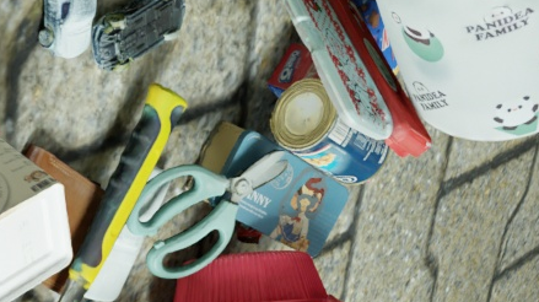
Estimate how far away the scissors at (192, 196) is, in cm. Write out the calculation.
Edges: (272, 152), (173, 279)
Actual size across the view ≈ 15.2 cm
Size in pixels = √((272 - 173)² + (279 - 152)²) = 161 px
Focal length ≈ 1130 px
Depth = focal length × actual size / size in pixels = 1130 × 15.2 / 161 = 106.7 cm
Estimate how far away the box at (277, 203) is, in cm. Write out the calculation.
Edges: (199, 154), (329, 234)
Actual size across the view ≈ 15.4 cm
Size in pixels = √((329 - 199)² + (234 - 154)²) = 153 px
Depth = focal length × actual size / size in pixels = 1130 × 15.4 / 153 = 113.7 cm
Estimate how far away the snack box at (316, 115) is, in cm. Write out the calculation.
Edges: (274, 70), (366, 180)
Actual size across the view ≈ 15.5 cm
Size in pixels = √((366 - 274)² + (180 - 70)²) = 143 px
Depth = focal length × actual size / size in pixels = 1130 × 15.5 / 143 = 122.5 cm
